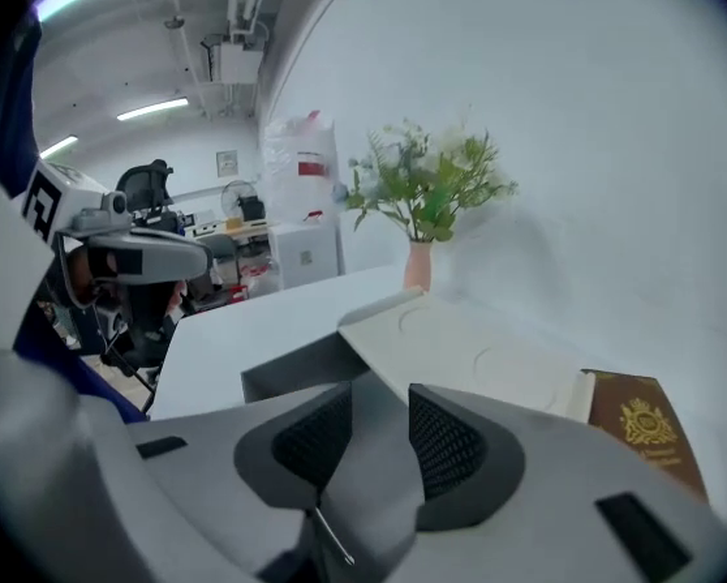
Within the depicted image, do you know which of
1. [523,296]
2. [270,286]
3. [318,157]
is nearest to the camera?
[523,296]

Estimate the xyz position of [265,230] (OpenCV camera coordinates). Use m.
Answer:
(-0.962, -0.592, 1.783)

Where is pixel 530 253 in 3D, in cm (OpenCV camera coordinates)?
(29.8, -6.9, 27.9)

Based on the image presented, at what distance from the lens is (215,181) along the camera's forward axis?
11.874 ft

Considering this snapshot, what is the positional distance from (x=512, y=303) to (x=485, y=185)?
242mm

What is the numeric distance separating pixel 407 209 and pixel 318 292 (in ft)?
0.901

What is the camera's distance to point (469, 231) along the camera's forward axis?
1.247 feet

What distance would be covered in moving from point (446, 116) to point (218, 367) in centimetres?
65.2

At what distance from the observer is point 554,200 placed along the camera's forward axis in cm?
21.9

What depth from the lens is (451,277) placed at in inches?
17.88

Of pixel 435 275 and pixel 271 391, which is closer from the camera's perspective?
pixel 271 391

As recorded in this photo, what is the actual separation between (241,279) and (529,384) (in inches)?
65.70

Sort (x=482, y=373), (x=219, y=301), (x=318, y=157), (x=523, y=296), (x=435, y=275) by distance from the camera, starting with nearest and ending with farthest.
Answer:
1. (x=482, y=373)
2. (x=523, y=296)
3. (x=435, y=275)
4. (x=318, y=157)
5. (x=219, y=301)

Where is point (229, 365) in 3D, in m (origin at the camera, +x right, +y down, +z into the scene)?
(-0.205, 0.112, 0.263)

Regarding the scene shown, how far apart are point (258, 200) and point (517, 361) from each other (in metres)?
4.954

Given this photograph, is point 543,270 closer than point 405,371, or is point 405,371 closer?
point 405,371

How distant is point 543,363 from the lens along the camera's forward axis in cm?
14.6

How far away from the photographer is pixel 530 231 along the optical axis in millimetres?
270

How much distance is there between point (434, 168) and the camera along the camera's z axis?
24.6 centimetres

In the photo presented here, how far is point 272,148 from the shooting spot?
28.38 inches

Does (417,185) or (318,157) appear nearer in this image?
(417,185)

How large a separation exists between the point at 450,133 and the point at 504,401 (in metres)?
0.267

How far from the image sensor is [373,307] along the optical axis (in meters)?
0.243
